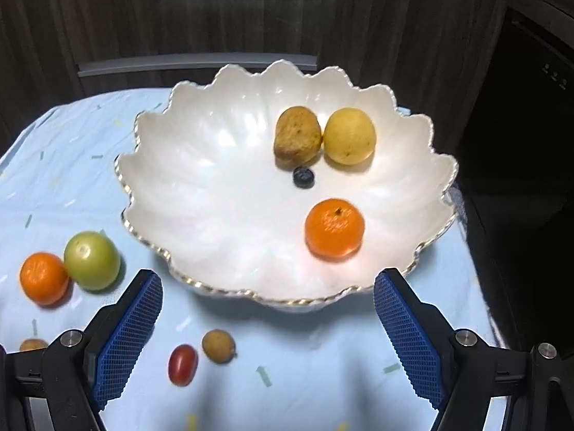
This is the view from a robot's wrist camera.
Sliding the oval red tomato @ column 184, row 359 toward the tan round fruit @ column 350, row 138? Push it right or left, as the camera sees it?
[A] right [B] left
[A] right
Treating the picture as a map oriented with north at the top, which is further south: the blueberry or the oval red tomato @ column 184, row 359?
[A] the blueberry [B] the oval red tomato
[B] the oval red tomato
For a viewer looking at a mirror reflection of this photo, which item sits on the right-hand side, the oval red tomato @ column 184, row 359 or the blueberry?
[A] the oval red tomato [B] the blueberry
[A] the oval red tomato
